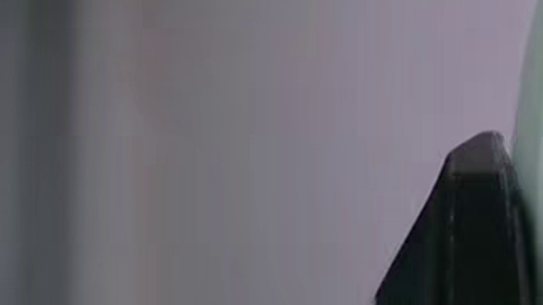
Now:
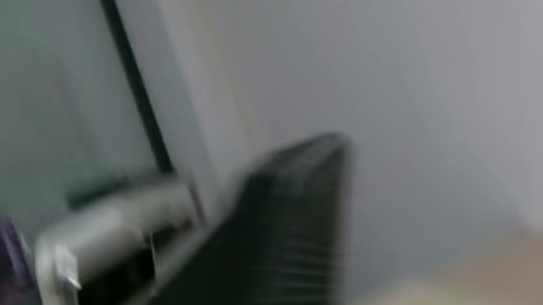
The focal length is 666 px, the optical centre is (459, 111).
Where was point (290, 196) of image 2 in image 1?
on the gripper
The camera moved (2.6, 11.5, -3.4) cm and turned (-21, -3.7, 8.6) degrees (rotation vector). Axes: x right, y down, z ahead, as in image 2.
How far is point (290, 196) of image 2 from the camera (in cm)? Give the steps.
In image 1: it moves with the camera, so can't triangulate
Depth ≈ 7.4 cm
